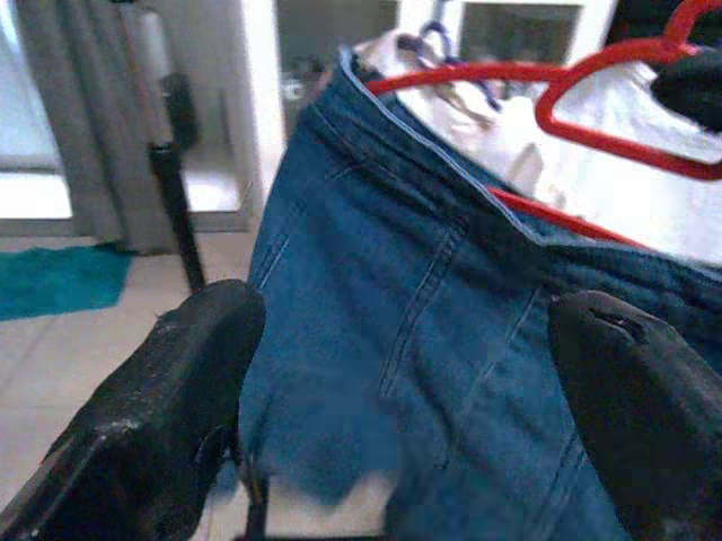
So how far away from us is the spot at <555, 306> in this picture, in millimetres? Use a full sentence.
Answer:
Relative to the camera, the spot at <555, 306> sits at a depth of 98 millimetres.
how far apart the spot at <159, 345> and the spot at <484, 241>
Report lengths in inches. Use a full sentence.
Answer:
The real-world distance between the spot at <159, 345> and the spot at <484, 241> is approximately 7.3 inches.
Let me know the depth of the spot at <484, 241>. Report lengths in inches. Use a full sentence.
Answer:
The distance from the camera to the spot at <484, 241> is 9.0 inches.
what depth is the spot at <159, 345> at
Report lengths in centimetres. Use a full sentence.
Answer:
In this image, the depth of the spot at <159, 345> is roughly 7.0 centimetres.
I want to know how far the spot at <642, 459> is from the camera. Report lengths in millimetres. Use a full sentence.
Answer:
Along the camera's viewing axis, the spot at <642, 459> is 70 millimetres out.
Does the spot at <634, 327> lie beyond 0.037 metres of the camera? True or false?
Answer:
true
